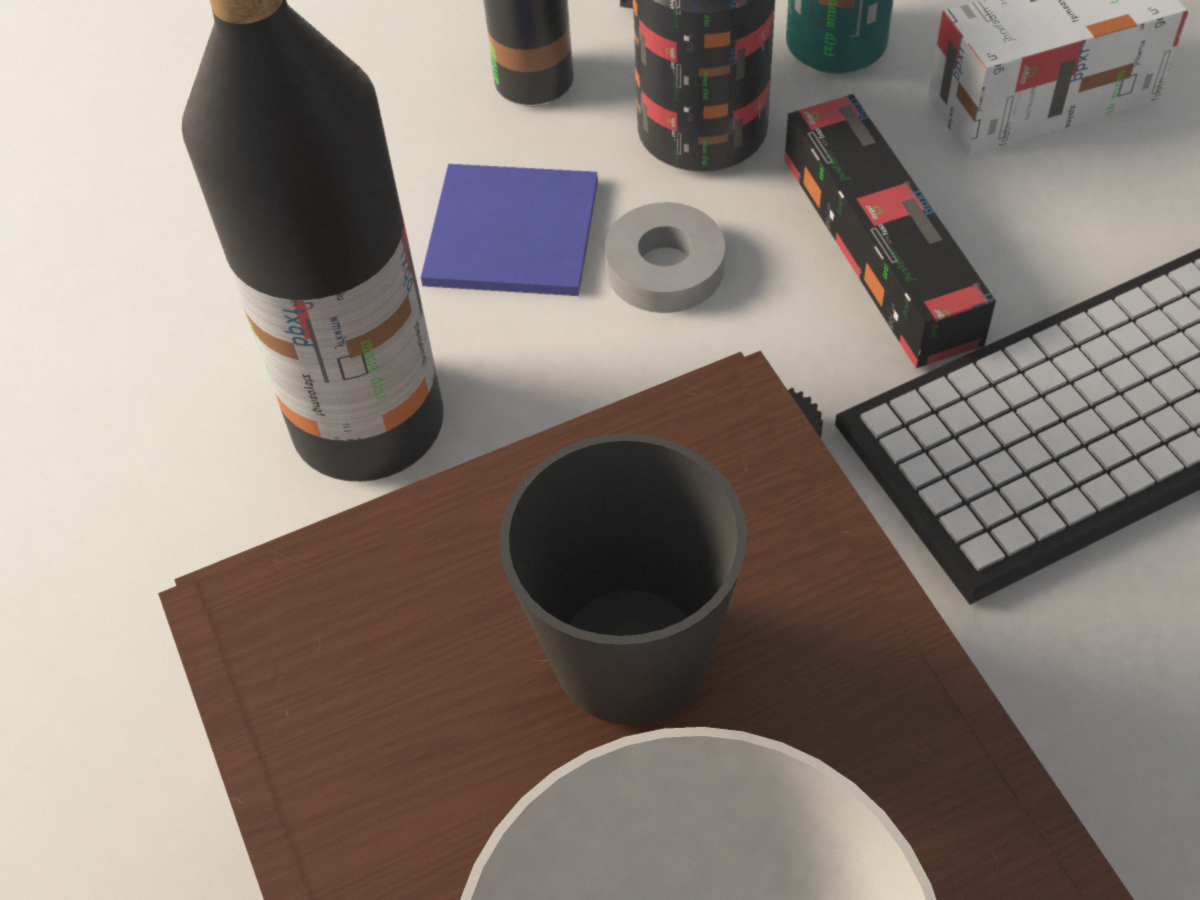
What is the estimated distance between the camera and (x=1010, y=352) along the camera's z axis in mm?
874

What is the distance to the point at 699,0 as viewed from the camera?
877 mm

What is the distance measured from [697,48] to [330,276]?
0.957 ft

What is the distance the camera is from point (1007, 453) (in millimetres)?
839

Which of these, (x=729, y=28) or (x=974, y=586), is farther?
(x=729, y=28)

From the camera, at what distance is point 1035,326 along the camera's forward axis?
0.887 metres

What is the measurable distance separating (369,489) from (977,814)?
43.2 cm

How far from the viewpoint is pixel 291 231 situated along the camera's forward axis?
699 mm

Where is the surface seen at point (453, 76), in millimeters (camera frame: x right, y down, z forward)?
(-98, -251, 1049)

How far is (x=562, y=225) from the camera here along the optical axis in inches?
37.63

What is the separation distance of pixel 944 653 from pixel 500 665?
6.31 inches

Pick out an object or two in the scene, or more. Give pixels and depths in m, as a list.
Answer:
- box [888, 231]: 0.897 m

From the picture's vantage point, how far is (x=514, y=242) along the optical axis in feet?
3.115

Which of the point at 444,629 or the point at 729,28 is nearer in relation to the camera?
the point at 444,629

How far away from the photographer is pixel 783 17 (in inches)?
42.03

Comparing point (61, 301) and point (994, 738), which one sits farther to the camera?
point (61, 301)

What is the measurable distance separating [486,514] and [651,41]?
41.2 centimetres

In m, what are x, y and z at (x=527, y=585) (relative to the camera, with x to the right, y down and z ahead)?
(-0.024, 0.045, 0.519)
